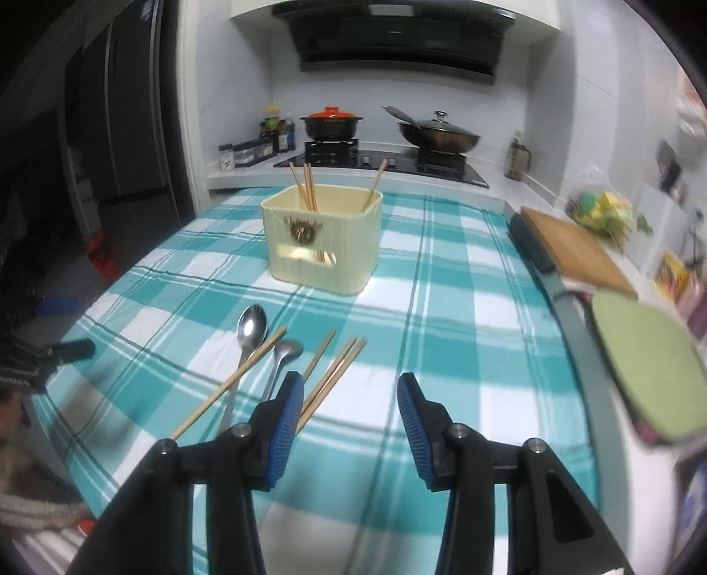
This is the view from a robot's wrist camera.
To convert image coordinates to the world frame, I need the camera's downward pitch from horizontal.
37°

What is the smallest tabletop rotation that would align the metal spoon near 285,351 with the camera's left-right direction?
64°

